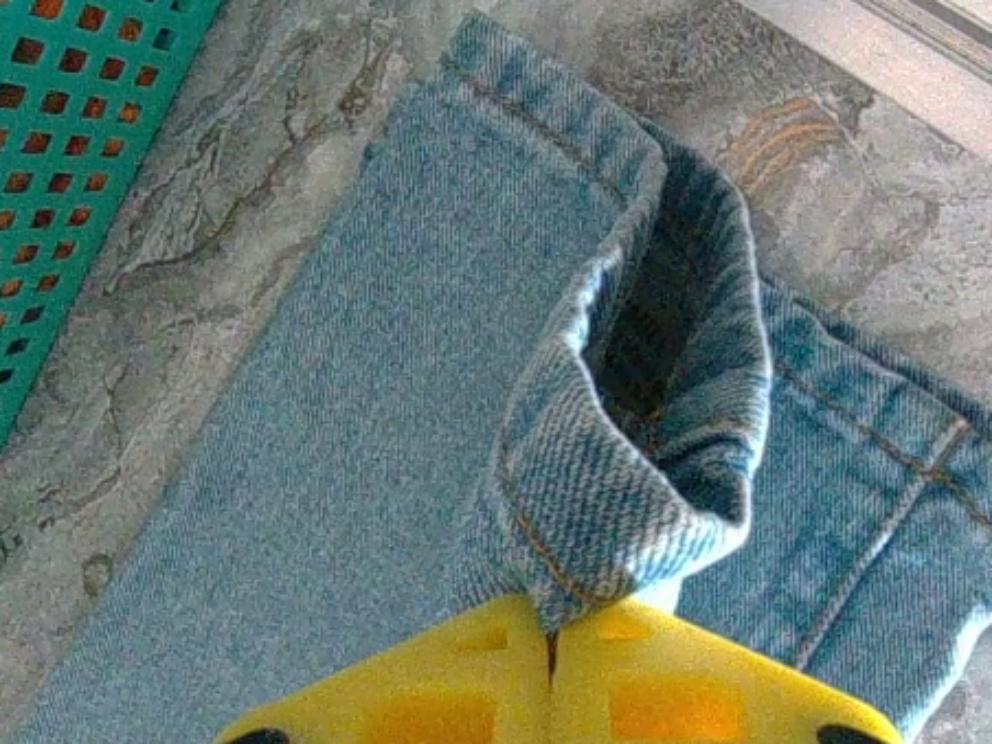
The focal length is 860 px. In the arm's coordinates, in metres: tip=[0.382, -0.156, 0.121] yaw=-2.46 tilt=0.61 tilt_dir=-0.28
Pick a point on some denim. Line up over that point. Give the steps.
Denim: at (788, 490)
Going straight down, the gripper lands at: (723, 486)
Error right in the picture ≈ 0.016 m
Error up in the picture ≈ 0.002 m
Picture right, in the arm's axes = (cos(yaw), sin(yaw)) = (cos(-2.46), sin(-2.46)) = (-0.777, -0.630)
Picture up, in the arm's axes = (-sin(yaw), cos(yaw)) = (0.630, -0.777)
Move = error right × picture right + error up × picture up = 0.016 × (-0.777, -0.630) + 0.002 × (0.630, -0.777) = (-0.011, -0.012) m
Target = tip + move = (0.382, -0.156) + (-0.011, -0.012) = (0.371, -0.168) m
Distance to move = √((-0.011)² + (-0.012)²) = 0.016 m
Lined up before moving (within 0.02 m)? 0.016 < 0.02, so yes
